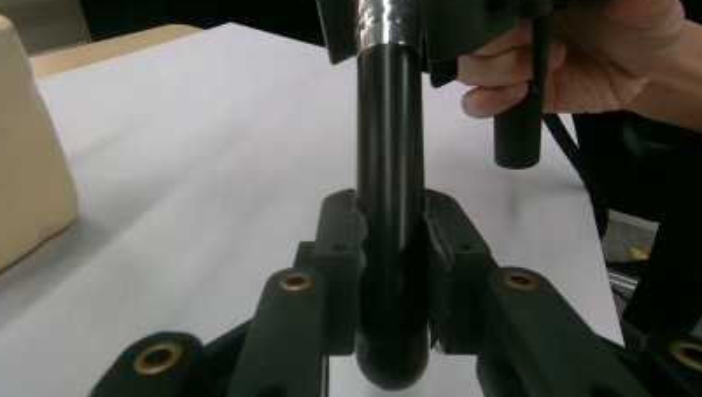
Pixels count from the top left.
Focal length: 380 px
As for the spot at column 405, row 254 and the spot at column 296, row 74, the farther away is the spot at column 296, row 74.
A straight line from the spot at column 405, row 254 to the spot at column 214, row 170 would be 8.9 in long.
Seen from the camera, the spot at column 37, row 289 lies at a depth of 7.2 in.
